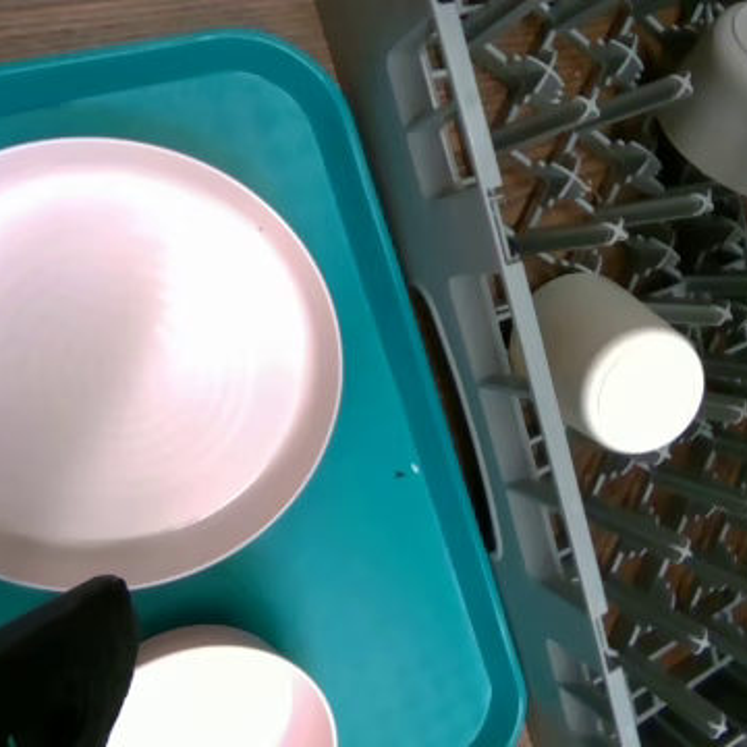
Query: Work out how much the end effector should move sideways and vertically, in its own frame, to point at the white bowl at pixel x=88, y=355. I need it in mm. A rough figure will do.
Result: 158 mm left, 46 mm down
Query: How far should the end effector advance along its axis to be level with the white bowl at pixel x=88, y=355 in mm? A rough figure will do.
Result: about 189 mm
